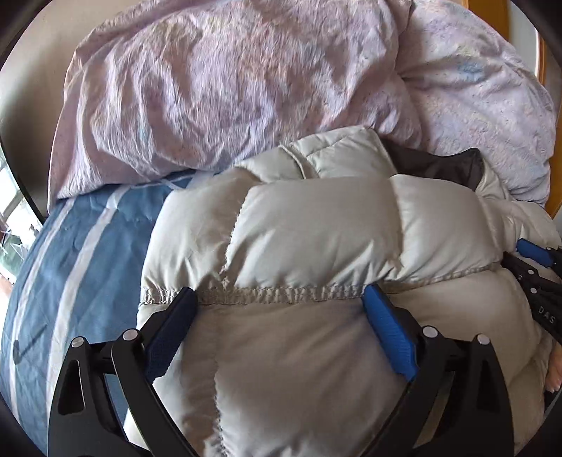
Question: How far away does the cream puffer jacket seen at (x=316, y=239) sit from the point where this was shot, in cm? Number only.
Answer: 10.9

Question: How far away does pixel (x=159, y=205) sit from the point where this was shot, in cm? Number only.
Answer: 21.8

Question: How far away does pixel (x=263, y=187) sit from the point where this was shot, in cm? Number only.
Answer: 13.5

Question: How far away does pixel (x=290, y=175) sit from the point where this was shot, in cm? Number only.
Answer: 18.5

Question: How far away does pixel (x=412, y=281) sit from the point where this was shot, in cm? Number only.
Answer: 10.4

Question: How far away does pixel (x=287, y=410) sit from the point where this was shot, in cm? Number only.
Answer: 6.5

